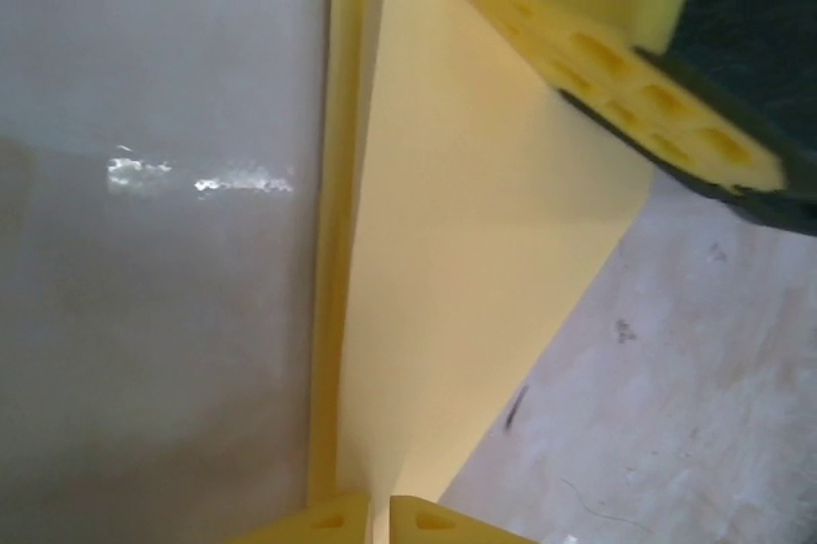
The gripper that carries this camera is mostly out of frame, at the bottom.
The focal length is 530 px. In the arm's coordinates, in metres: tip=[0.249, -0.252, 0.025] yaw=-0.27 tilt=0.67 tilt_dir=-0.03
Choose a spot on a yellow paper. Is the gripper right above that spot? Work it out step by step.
Yellow paper: at (499, 198)
Going straight down, the gripper lands at: (345, 488)
Offset right in the picture ~ 0.039 m
Offset up in the picture ~ 0.053 m
Picture right, in the arm's axes = (cos(yaw), sin(yaw)) = (cos(-0.27), sin(-0.27)) = (0.964, -0.267)
Picture up, in the arm's axes = (-sin(yaw), cos(yaw)) = (0.267, 0.964)
Move = offset right * picture right + offset up * picture up = 0.039 * (0.964, -0.267) + 0.053 * (0.267, 0.964) = (0.052, 0.041) m
New position = tip + move = (0.249, -0.252) + (0.052, 0.041) = (0.301, -0.211) m
Distance to move = sqrt(0.052**2 + 0.041**2) = 0.066 m
Lined up (within 0.02 m)? 0.066 >= 0.02, so no
